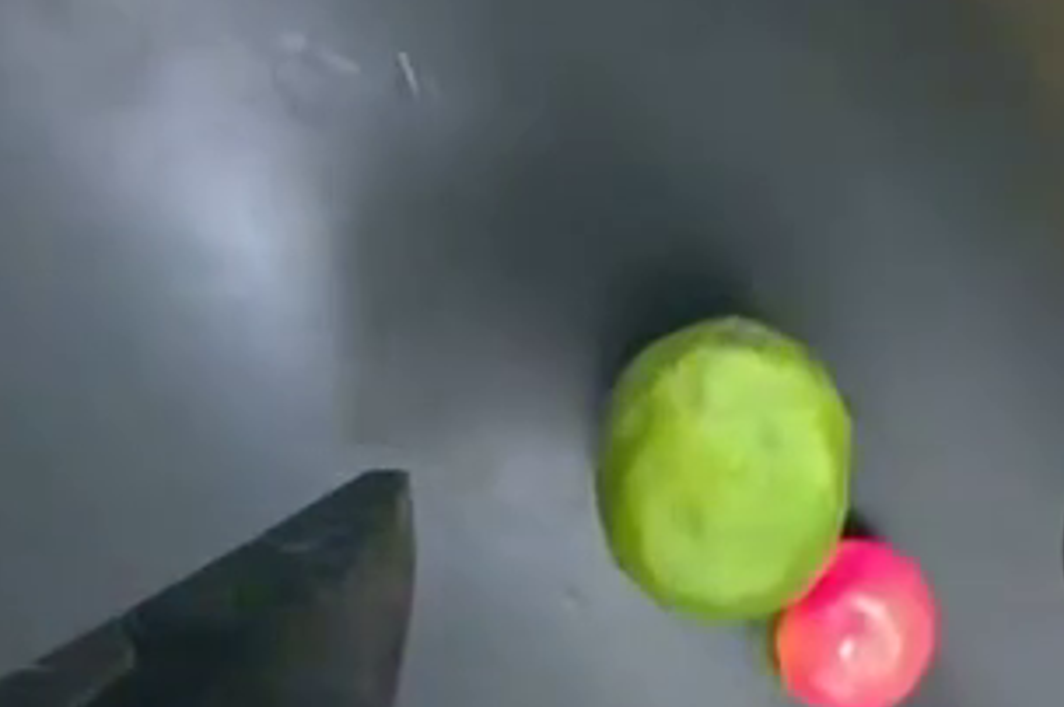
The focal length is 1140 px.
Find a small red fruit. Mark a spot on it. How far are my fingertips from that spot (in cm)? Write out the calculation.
Where the fingertips would meet: at (771, 531), depth ~ 10.9 cm
Small red fruit: at (855, 631), depth ~ 20.1 cm
Forward = object depth - fingertip depth = 20.1 - 10.9 = 9.2 cm
Right of the fingertips ~ 2.4 cm
Down from the fingertips ~ 3.4 cm
Total distance = sqrt(forward**2 + right**2 + down**2) = sqrt(9.2**2 + 2.4**2 + 3.4**2) = 10.1 cm
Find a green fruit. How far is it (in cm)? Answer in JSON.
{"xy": [726, 460], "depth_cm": 18.4}
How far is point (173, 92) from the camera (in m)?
0.208
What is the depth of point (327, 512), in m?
0.096
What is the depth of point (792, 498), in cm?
18.4
